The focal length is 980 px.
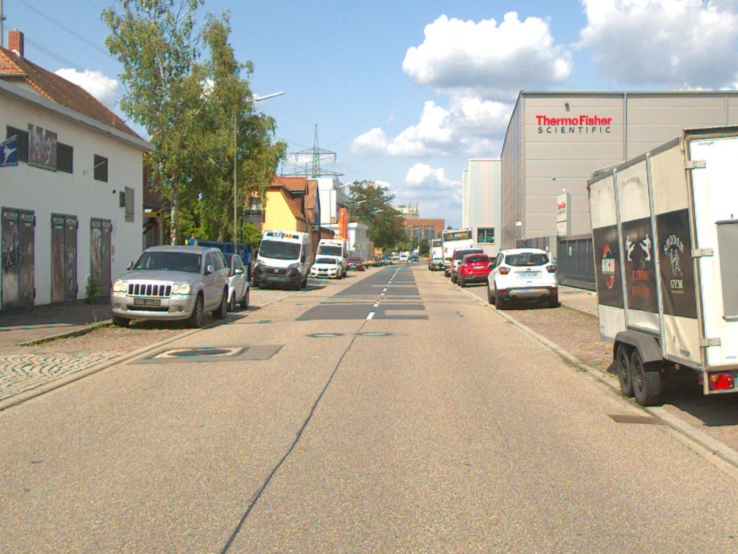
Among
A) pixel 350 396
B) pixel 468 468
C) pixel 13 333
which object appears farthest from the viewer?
pixel 13 333

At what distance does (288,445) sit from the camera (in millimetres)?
8248

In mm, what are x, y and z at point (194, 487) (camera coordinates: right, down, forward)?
(-1192, 1372, 6871)

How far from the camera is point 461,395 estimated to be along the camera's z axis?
36.8 feet

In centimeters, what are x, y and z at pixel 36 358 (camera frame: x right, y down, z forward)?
(-495, 116, 1502)

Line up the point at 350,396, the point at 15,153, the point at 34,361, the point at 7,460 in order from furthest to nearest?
the point at 15,153
the point at 34,361
the point at 350,396
the point at 7,460

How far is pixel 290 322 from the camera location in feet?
77.6

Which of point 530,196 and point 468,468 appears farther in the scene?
point 530,196

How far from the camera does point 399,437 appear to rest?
335 inches

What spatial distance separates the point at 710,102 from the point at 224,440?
5412cm

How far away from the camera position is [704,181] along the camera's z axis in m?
9.00

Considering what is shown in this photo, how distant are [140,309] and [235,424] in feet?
40.5

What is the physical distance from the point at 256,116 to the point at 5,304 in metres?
33.0

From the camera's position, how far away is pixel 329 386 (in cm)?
1208

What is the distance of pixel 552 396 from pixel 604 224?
2.66 m

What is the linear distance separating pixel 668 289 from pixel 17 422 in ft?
22.3

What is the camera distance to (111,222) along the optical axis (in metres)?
28.6

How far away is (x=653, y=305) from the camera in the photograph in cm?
1078

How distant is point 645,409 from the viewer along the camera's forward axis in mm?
10483

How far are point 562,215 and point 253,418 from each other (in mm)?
40187

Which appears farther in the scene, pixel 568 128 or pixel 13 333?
pixel 568 128

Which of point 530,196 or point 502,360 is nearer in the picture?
point 502,360

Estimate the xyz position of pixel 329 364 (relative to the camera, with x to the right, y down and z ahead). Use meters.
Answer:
(-0.57, 1.19, 14.11)
